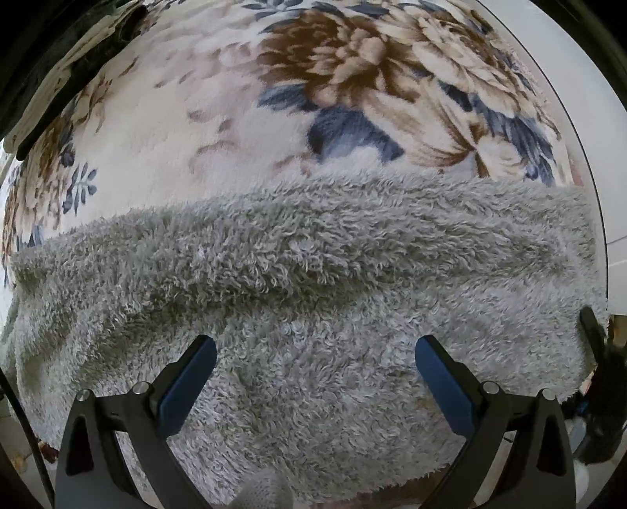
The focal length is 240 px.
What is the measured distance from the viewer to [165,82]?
18.1 cm

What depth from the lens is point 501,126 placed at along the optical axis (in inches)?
8.47

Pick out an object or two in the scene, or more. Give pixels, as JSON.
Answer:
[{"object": "pants", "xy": [314, 266]}, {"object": "floral blanket", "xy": [188, 129]}]
